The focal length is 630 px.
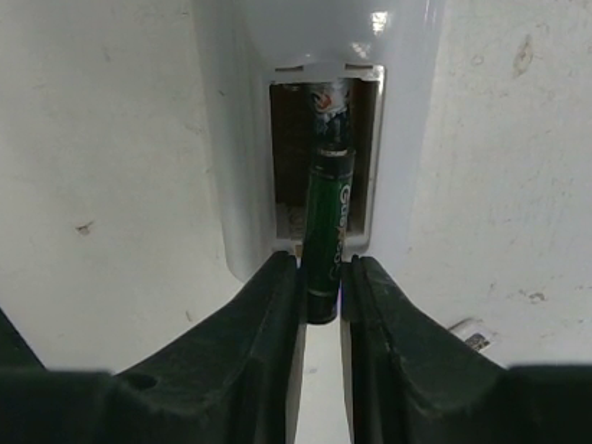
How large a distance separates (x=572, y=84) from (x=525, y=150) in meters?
0.02

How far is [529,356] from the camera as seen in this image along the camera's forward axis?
0.811 feet

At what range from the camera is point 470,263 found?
7.92 inches

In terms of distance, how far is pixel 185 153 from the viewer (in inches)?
6.36

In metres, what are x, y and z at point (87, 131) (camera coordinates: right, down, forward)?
(-0.051, -0.022, 0.155)

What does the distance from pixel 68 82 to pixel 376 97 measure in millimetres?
71

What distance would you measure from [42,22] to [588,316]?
0.20m

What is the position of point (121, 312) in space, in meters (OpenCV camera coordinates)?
(-0.056, 0.029, 0.209)

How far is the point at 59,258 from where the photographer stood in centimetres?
18.9

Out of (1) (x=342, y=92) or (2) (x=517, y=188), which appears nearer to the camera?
(1) (x=342, y=92)

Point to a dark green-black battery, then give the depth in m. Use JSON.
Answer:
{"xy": [329, 212], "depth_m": 0.133}

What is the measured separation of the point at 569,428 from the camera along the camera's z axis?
32 millimetres

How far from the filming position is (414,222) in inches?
7.30

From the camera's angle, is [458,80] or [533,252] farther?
[533,252]

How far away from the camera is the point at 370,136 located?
131 millimetres

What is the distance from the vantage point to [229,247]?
0.17 m

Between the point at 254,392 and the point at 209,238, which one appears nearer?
the point at 254,392

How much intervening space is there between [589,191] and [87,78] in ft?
0.46
